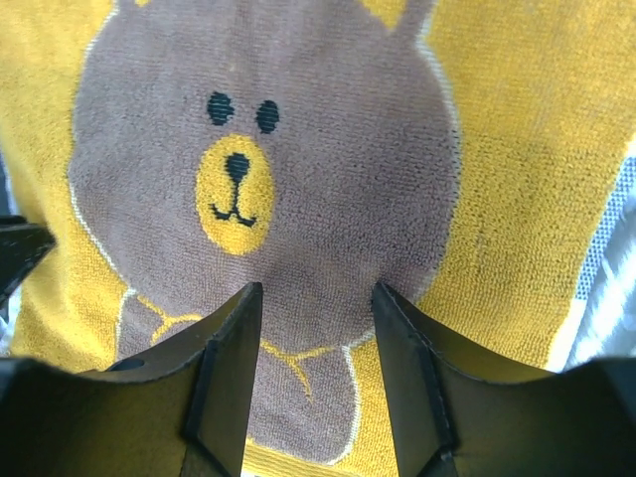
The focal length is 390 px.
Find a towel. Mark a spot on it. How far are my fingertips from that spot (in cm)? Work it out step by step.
Where the fingertips would meet: at (317, 293), depth ≈ 14.9 cm
Towel: at (314, 149), depth ≈ 13.9 cm
Forward = object depth - fingertip depth = 13.9 - 14.9 = -1.0 cm
Right of the fingertips ≈ -0.1 cm
Down from the fingertips ≈ -5.3 cm
Total distance = sqrt(forward^2 + right^2 + down^2) = sqrt((-1.0)^2 + (-0.1)^2 + (-5.3)^2) = 5.4 cm
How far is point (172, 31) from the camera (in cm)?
14.2
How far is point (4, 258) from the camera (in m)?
0.163
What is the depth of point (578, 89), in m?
0.112
